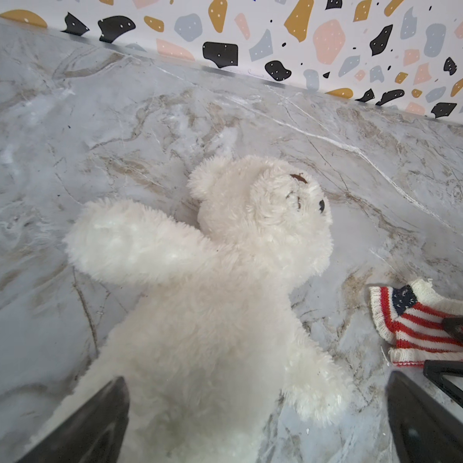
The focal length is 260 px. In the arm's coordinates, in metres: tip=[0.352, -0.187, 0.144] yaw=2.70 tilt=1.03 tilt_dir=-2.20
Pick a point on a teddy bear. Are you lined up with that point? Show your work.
Teddy bear: pixel (213, 346)
Spot straight below the gripper: (225, 399)
Offset right in the picture ≈ -0.008 m
Offset up in the picture ≈ 0.024 m
Picture right, in the arm's axes = (cos(yaw), sin(yaw)) = (cos(2.70), sin(2.70)) = (-0.904, 0.427)
Picture up, in the arm's axes = (-sin(yaw), cos(yaw)) = (-0.427, -0.904)
Move = offset right × picture right + offset up × picture up = -0.008 × (-0.904, 0.427) + 0.024 × (-0.427, -0.904) = (-0.003, -0.025) m
Target = tip + move = (0.352, -0.187) + (-0.003, -0.025) = (0.349, -0.212) m
Length of the move = √((-0.003)² + (-0.025)²) = 0.025 m
Lined up (within 0.02 m)? 0.025 ≥ 0.02, so no
